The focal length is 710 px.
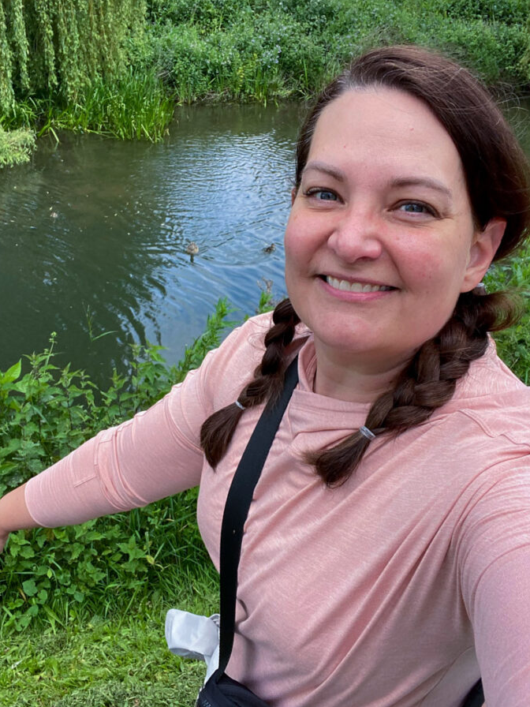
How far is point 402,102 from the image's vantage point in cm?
112

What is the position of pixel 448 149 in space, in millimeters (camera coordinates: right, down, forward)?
(284, -316, 1103)

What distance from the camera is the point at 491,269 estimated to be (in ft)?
16.5

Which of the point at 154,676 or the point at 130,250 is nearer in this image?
the point at 154,676

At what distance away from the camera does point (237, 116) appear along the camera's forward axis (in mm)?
12955

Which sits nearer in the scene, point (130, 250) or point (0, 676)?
point (0, 676)

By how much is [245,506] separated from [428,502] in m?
0.34

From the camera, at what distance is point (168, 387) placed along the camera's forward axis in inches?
134

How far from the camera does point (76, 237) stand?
770 centimetres

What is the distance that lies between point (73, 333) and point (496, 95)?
203 inches

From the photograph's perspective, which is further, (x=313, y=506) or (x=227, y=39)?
(x=227, y=39)

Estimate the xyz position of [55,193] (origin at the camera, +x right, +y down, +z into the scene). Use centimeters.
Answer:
(-262, -200, 880)

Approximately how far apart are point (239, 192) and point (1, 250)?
3.13 meters

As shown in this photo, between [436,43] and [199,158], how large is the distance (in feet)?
29.9

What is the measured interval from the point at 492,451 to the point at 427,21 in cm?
1891

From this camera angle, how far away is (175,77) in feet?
45.4

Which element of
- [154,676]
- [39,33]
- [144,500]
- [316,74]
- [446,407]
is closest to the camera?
[446,407]

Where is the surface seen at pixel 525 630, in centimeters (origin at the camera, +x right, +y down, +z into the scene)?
(31, 33, 85)

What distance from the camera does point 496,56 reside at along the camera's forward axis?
15.2m

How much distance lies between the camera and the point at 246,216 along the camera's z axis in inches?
331

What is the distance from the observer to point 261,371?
1.35m

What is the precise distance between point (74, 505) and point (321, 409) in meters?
0.67

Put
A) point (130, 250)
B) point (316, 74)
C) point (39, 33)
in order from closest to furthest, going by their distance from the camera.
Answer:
point (130, 250) < point (39, 33) < point (316, 74)
